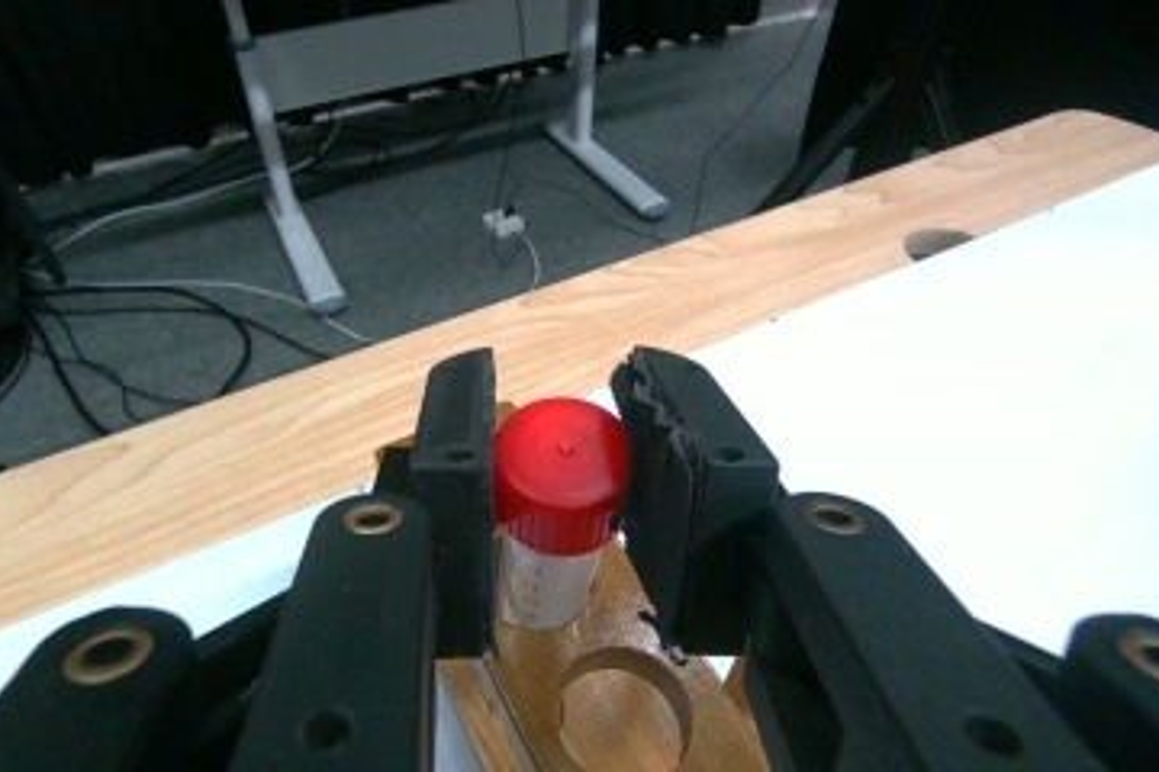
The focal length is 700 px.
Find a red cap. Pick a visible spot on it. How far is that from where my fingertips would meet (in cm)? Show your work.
Where the fingertips would meet: pixel (555, 433), depth ≈ 11.4 cm
Red cap: pixel (558, 442), depth ≈ 9.5 cm
Ahead = object depth − fingertip depth = 9.5 − 11.4 = -1.9 cm
Right of the fingertips ≈ -0.1 cm
Down from the fingertips ≈ 0.0 cm
Straight-line distance = √(ahead² + right² + down²) = √((-1.9)² + (-0.1)² + 0.0²) = 1.9 cm
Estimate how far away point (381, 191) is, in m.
1.68
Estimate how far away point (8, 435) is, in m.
1.15
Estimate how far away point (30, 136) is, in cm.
164.6
